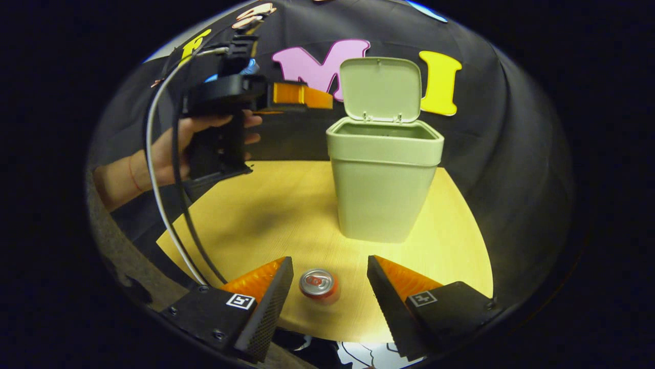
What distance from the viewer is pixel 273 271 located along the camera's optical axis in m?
0.113

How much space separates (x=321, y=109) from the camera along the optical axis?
1.783 feet

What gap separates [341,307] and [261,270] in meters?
0.219

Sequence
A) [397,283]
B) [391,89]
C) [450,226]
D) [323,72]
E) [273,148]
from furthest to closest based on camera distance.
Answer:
1. [273,148]
2. [323,72]
3. [450,226]
4. [391,89]
5. [397,283]

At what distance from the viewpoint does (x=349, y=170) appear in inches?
10.16

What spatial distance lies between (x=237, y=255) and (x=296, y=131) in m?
0.568

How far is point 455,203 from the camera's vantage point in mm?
419

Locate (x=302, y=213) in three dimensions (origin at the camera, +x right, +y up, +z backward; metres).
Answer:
(-0.075, -0.078, -0.469)

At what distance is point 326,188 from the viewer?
56.7 cm

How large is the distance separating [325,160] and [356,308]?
26.38 inches

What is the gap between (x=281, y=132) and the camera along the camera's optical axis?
26.34 inches

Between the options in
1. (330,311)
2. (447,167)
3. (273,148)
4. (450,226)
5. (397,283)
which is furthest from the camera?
(273,148)

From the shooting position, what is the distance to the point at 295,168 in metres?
0.727

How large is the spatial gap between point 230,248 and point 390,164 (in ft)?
1.455

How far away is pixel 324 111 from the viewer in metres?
0.546

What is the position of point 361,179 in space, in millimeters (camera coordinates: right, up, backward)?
(53, 19, -261)

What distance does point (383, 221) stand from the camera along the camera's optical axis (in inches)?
11.98

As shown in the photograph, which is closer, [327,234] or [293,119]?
[327,234]

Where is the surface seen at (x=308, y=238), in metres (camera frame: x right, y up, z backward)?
(-0.047, -0.133, -0.389)

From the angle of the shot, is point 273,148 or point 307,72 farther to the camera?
point 273,148

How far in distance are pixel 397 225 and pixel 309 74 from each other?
1.919ft

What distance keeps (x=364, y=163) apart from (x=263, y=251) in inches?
12.89

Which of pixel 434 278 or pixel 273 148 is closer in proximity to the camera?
pixel 434 278
